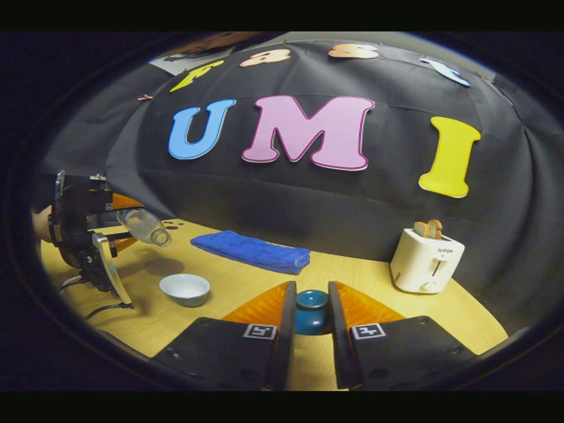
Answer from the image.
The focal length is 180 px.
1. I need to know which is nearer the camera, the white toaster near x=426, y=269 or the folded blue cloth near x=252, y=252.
The white toaster.
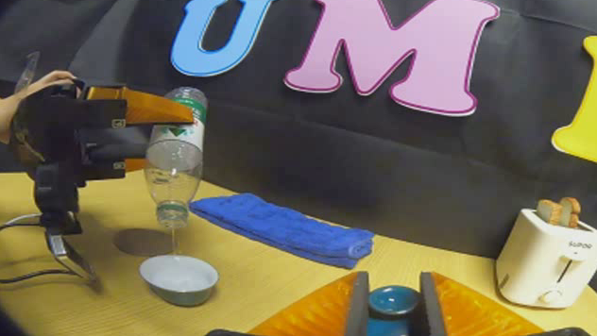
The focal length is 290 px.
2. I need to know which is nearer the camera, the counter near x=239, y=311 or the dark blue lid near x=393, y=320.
The dark blue lid.
